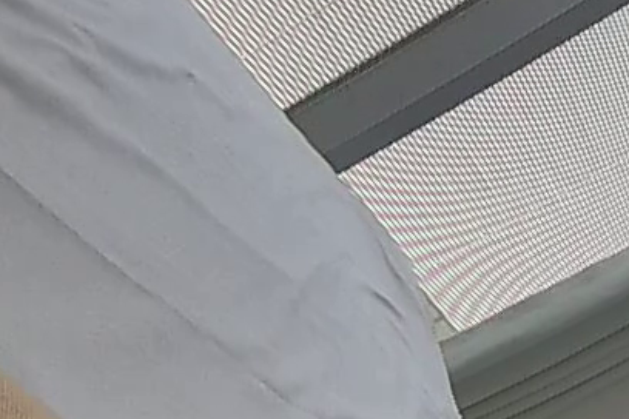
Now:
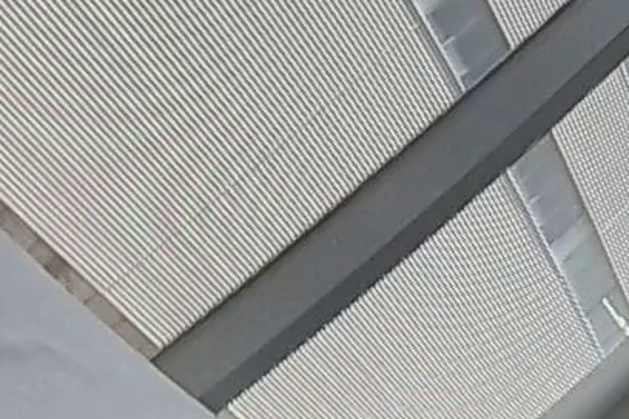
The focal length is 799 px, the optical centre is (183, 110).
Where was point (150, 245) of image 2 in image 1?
[283, 12]
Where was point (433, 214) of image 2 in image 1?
[577, 17]
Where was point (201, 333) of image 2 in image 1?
[324, 98]
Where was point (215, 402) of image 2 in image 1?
[335, 162]
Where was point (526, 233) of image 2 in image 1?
out of view
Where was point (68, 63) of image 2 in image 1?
out of view
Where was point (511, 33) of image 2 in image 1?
out of view
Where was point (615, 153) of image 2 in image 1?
out of view
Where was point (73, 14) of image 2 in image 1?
out of view
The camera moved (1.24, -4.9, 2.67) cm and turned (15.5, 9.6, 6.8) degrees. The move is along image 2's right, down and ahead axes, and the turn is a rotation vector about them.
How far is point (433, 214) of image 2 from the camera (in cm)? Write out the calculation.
Match in image 1: (577, 17)
Lens distortion: too large to triangulate
Estimated depth ≈ 143.0 cm
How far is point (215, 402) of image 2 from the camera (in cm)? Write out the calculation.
Match in image 1: (335, 162)
Lens distortion: too large to triangulate
Estimated depth ≈ 142.3 cm
